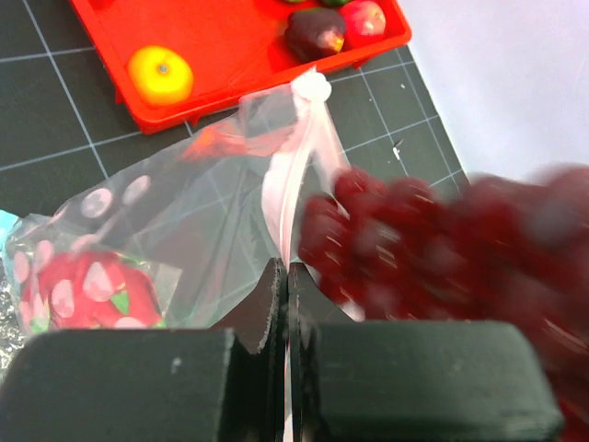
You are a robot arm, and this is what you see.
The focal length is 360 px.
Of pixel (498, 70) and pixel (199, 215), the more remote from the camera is pixel (498, 70).
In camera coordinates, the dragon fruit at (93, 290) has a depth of 13.8 in.
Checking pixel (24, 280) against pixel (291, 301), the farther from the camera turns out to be pixel (24, 280).
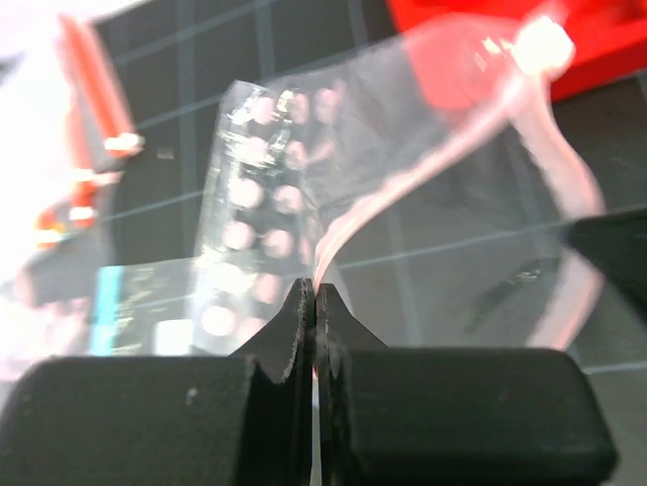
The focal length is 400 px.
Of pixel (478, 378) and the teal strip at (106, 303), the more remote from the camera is the teal strip at (106, 303).
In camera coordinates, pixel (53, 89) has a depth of 20.6 in.
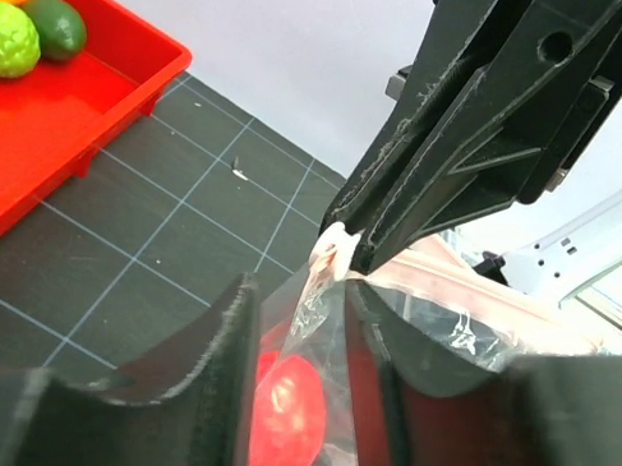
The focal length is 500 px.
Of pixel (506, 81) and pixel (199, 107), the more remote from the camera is pixel (199, 107).
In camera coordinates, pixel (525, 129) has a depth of 6.5 in.
